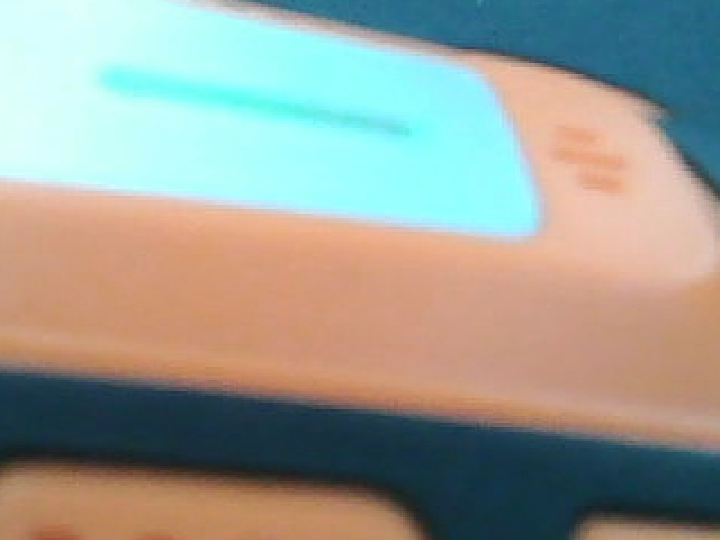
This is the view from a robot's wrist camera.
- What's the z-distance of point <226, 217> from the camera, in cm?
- Around 6.3 centimetres.
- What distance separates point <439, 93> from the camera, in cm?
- It's roughly 8.5 centimetres from the lens.
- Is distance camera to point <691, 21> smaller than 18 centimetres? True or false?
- false
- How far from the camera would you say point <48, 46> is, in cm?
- I'd say 7.3 centimetres.
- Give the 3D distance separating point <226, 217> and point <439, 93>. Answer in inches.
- Best guess: 1.1 inches.
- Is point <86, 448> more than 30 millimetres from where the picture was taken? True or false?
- true
